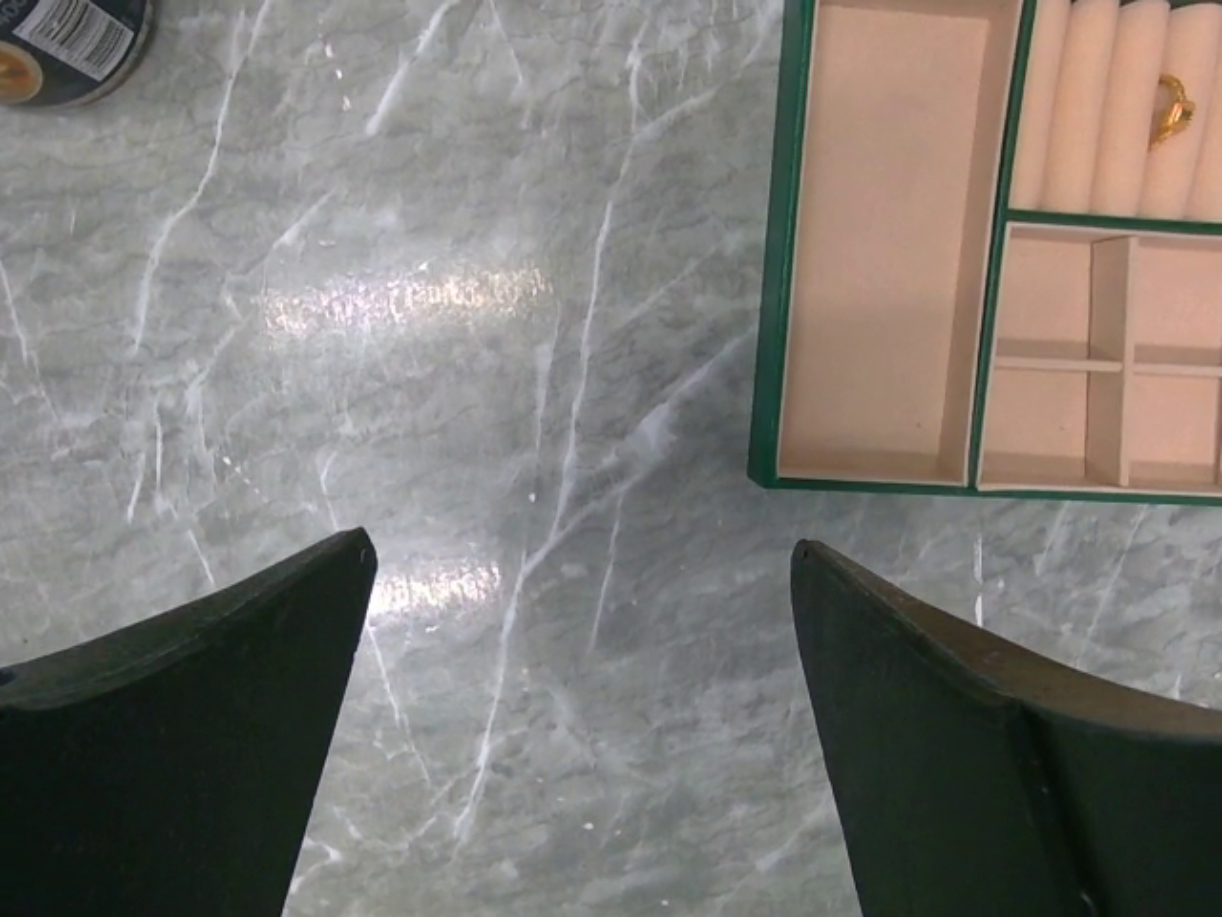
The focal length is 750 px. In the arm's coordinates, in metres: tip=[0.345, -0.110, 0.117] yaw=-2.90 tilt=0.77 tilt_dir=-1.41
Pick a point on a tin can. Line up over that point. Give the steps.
Tin can: at (65, 48)
Spot straight below the gripper: (569, 479)
Error right in the image ≈ -0.136 m
Error up in the image ≈ 0.121 m
Image right, in the arm's axes = (cos(yaw), sin(yaw)) = (cos(-2.90), sin(-2.90)) = (-0.971, -0.239)
Image up, in the arm's axes = (-sin(yaw), cos(yaw)) = (0.239, -0.971)
Move = error right · image right + error up · image up = -0.136 · (-0.971, -0.239) + 0.121 · (0.239, -0.971) = (0.161, -0.085) m
New position = tip + move = (0.345, -0.110) + (0.161, -0.085) = (0.506, -0.195) m
Distance to move = √(0.161² + (-0.085)²) = 0.182 m
Lined up to begin with (within 0.02 m)? 0.182 ≥ 0.02, so no
